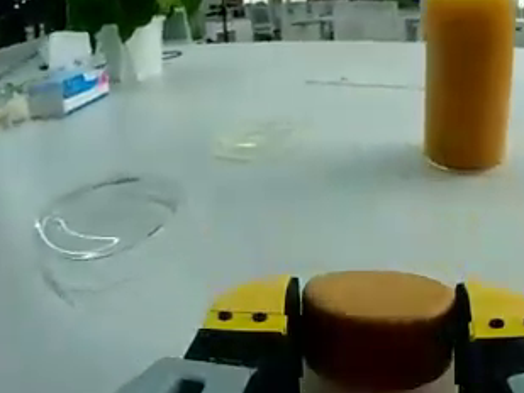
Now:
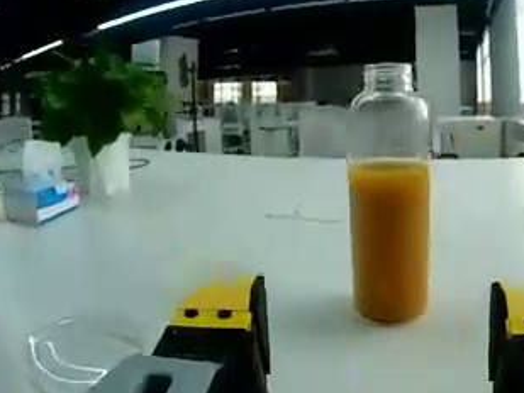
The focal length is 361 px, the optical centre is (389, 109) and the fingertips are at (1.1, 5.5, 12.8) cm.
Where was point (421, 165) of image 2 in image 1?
out of view
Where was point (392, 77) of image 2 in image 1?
out of view
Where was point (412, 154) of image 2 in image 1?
out of view
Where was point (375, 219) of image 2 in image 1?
[455, 53]
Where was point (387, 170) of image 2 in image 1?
out of view
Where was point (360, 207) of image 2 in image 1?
[438, 40]
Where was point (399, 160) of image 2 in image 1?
out of view
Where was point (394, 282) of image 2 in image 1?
[472, 125]
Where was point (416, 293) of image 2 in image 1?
[495, 141]
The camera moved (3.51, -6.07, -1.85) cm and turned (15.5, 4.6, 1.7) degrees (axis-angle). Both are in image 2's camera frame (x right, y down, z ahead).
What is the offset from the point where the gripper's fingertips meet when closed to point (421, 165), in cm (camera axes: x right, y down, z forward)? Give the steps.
In image 1: out of view, so can't triangulate
Estimated depth ≈ 26.5 cm
Right of the camera = (x − centre x) × depth / focal length = (421 − 389) × 26.5 / 361 = 2.3 cm
Down from the camera = (y − centre y) × depth / focal length = (165 − 109) × 26.5 / 361 = 4.1 cm
From the fingertips = (right, down, depth) − fingertips = (2.3, 4.1, 26.5) − (1.1, 5.5, 12.8) = (1.2, -1.4, 13.7) cm
If I closed now, would that point be between the fingertips? no
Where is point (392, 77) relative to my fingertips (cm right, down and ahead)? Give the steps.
In image 1: out of view, so can't triangulate
Estimated depth ≈ 26.4 cm
Right of the camera = (x − centre x) × depth / focal length = (392 − 389) × 26.4 / 361 = 0.2 cm
Down from the camera = (y − centre y) × depth / focal length = (77 − 109) × 26.4 / 361 = -2.3 cm
From the fingertips = (right, down, depth) − fingertips = (0.2, -2.3, 26.4) − (1.1, 5.5, 12.8) = (-0.9, -7.8, 13.6) cm
If I closed now, would that point be between the fingertips? no
